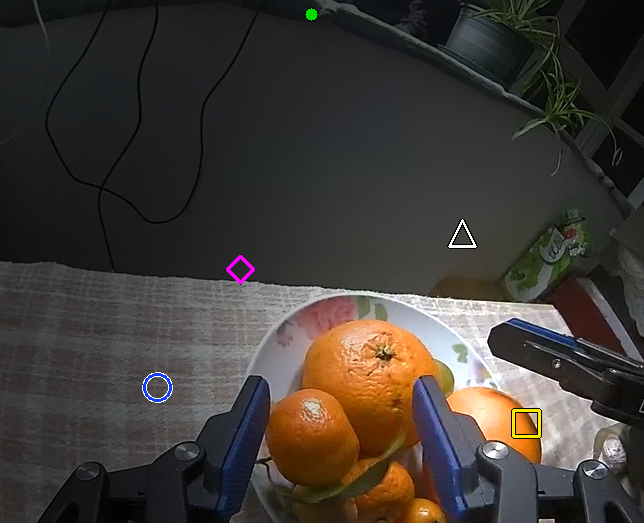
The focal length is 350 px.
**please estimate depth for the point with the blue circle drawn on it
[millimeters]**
168 millimeters

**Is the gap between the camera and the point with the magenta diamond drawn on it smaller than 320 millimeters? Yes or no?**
no

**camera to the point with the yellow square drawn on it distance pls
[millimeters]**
141 millimeters

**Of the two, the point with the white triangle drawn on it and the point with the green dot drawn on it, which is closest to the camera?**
the point with the green dot drawn on it

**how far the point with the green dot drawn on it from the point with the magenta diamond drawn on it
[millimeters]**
446 millimeters

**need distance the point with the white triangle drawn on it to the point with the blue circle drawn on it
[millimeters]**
694 millimeters

